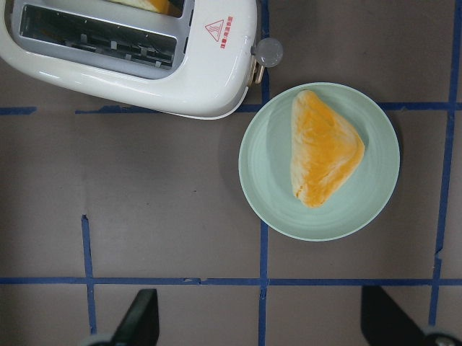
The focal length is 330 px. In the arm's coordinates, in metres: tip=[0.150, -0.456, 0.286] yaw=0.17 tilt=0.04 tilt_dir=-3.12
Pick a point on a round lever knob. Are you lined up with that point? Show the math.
Round lever knob: at (269, 50)
Going straight down, the gripper lands at: (250, 200)
Offset right in the picture ≈ 0.016 m
Offset up in the picture ≈ 0.152 m
Picture right, in the arm's axes = (cos(yaw), sin(yaw)) = (cos(0.17), sin(0.17)) = (0.986, 0.169)
Picture up, in the arm's axes = (-sin(yaw), cos(yaw)) = (-0.169, 0.986)
Move = offset right · picture right + offset up · picture up = 0.016 · (0.986, 0.169) + 0.152 · (-0.169, 0.986) = (-0.010, 0.153) m
Goal = tip + move = (0.150, -0.456) + (-0.010, 0.153) = (0.140, -0.303) m
Length of the move = √((-0.010)² + 0.153²) = 0.153 m
Lined up (within 0.02 m)? 0.153 ≥ 0.02, so no
